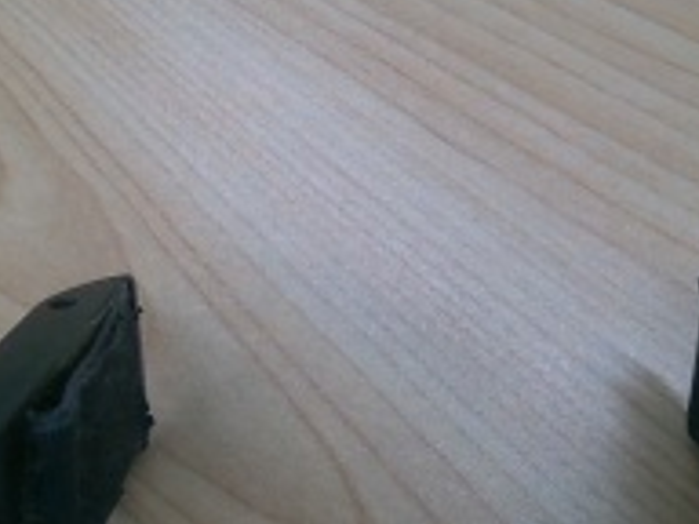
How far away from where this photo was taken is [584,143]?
0.127 m

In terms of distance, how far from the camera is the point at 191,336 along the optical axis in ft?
0.365

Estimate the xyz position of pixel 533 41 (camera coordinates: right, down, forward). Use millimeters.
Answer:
(32, -39, 139)

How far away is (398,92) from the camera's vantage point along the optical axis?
0.438 ft

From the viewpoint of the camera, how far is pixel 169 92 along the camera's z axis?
13.4 cm

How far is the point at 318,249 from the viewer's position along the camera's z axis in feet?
0.387

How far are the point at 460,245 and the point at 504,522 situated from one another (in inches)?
1.58

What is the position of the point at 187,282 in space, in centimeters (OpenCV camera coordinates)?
(-2.4, 0.3, 11.6)

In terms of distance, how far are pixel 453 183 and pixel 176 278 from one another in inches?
1.76

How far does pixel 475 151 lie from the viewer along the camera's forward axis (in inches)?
5.00

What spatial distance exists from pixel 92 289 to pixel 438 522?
0.166ft

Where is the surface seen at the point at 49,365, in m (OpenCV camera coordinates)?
(-0.027, 0.009, 0.070)

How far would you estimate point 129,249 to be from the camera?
0.118 meters

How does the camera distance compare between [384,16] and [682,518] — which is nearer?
[682,518]

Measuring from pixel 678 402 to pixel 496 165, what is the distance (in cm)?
4.4

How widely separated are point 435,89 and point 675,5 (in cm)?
4.9

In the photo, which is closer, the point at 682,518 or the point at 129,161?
the point at 682,518

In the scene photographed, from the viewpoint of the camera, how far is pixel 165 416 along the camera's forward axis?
106mm

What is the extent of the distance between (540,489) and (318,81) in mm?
75

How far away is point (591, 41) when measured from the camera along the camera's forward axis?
13.9 cm

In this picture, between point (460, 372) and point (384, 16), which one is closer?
point (460, 372)
